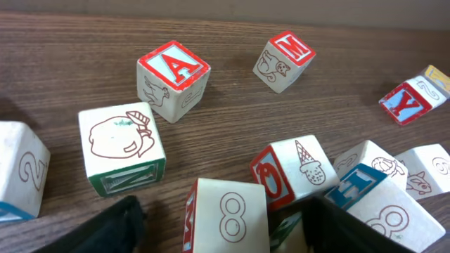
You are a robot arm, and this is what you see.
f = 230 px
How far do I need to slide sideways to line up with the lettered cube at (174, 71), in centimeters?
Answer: left 2.8 cm
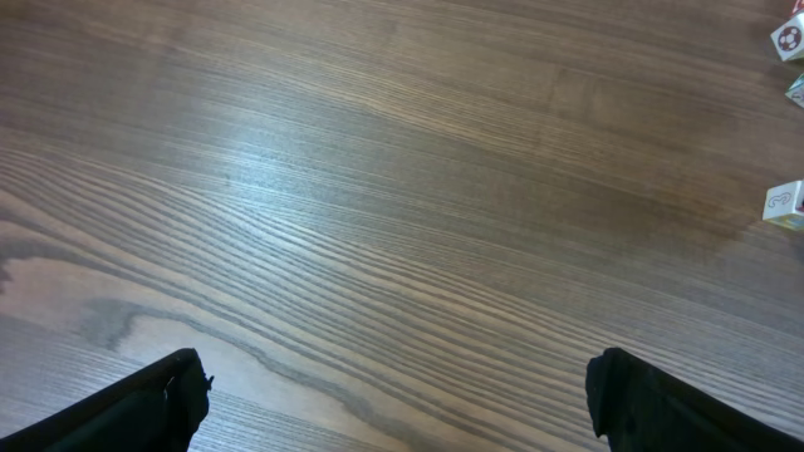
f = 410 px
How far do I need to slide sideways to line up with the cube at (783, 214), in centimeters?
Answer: right 32.4 cm
